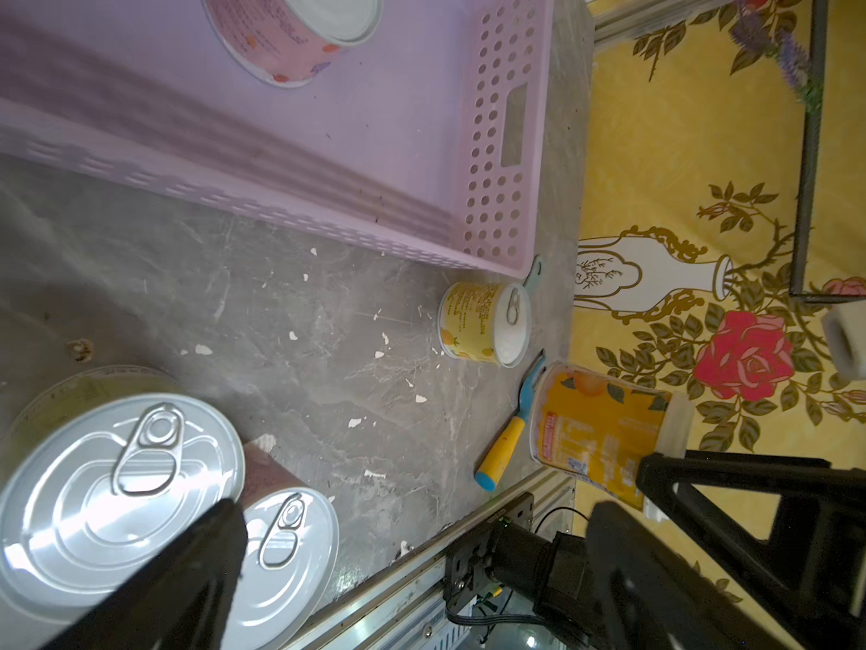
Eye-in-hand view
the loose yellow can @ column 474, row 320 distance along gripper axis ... 228mm.
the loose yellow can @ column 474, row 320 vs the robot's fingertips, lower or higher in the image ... Higher.
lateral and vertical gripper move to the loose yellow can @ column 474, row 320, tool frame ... Right by 58mm, then down by 64mm.
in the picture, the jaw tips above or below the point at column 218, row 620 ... Above.
